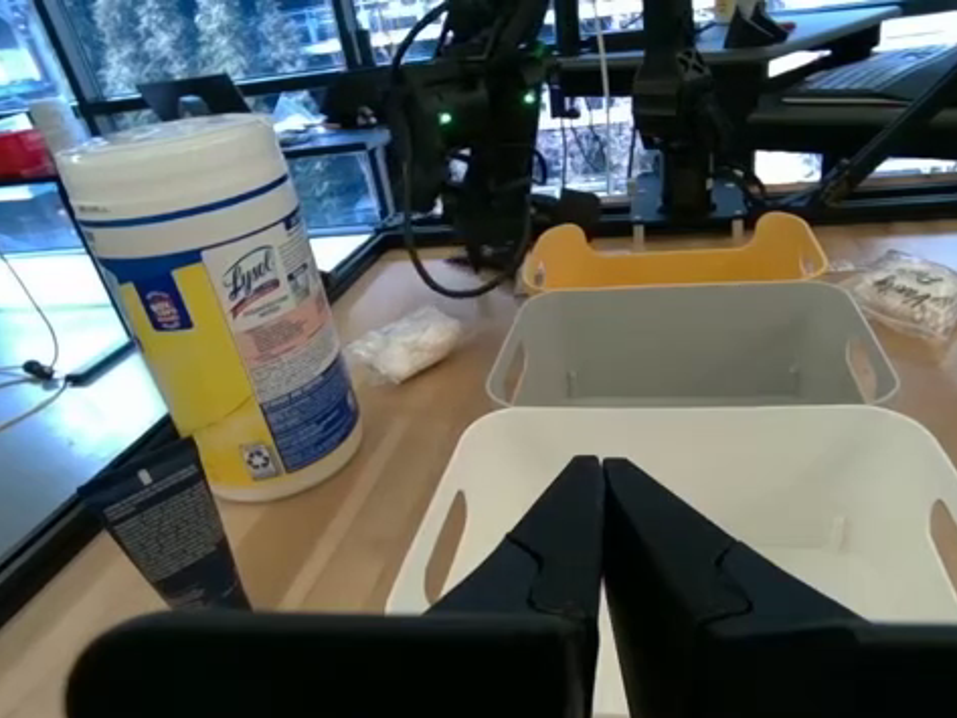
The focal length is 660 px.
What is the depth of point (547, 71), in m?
0.533
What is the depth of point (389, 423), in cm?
46.5
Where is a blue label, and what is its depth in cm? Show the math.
Position in the image: (312, 415)
Endpoints: (275, 440), (351, 394)
Size in pixels = sqrt((351 - 275)^2 + (440 - 394)^2) = 89 px
True size ≈ 5.7 cm
Depth = focal length * true size / size in pixels = 660 * 5.7 / 89 = 42.3 cm
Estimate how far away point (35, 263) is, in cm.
384.0
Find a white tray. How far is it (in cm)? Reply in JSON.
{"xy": [820, 482], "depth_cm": 28.9}
